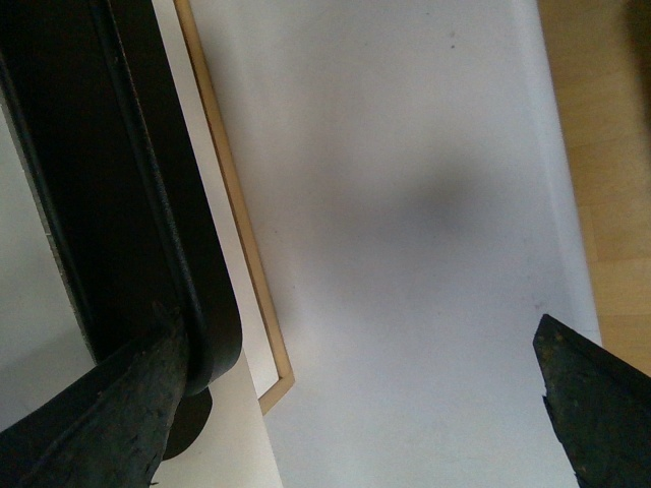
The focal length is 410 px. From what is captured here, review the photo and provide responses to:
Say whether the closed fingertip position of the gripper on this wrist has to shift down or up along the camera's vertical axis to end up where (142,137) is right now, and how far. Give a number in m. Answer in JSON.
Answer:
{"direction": "up", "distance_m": 0.044}

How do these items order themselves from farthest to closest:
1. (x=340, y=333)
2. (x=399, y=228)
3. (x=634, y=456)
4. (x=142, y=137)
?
(x=340, y=333)
(x=399, y=228)
(x=142, y=137)
(x=634, y=456)

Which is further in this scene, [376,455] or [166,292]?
[376,455]

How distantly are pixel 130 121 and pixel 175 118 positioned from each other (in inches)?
0.42

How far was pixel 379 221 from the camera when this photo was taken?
239mm

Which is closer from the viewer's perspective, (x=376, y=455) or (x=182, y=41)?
(x=182, y=41)

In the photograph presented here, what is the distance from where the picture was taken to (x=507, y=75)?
0.635 ft

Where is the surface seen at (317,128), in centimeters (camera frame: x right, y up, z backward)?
(-0.4, 7.2, -24.0)

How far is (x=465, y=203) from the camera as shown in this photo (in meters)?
0.22

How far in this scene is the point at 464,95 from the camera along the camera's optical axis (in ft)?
0.66

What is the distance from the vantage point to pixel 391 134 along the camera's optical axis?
22.2cm

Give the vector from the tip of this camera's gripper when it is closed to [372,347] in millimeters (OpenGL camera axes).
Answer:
(21, -45, -163)

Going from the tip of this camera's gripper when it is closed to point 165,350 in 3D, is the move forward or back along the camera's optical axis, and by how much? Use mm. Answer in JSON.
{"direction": "back", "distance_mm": 19}

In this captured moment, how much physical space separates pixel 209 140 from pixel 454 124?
154 mm

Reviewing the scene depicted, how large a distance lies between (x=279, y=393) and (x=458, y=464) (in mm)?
128

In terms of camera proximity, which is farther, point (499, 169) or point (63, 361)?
point (499, 169)

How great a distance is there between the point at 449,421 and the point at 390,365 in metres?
0.05

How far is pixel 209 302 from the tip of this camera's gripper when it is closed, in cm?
3.9

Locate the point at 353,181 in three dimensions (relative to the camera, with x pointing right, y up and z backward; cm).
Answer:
(1.7, 4.0, -23.9)

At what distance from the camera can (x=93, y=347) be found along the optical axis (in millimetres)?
98

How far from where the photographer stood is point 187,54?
0.846 ft

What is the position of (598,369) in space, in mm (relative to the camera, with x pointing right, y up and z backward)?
(53, -23, -78)

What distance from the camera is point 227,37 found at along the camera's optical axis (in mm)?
254

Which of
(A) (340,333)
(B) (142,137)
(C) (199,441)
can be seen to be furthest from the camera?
(A) (340,333)

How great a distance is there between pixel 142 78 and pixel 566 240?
0.646 ft

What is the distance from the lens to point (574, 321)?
0.21 meters

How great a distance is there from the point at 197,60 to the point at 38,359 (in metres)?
0.23
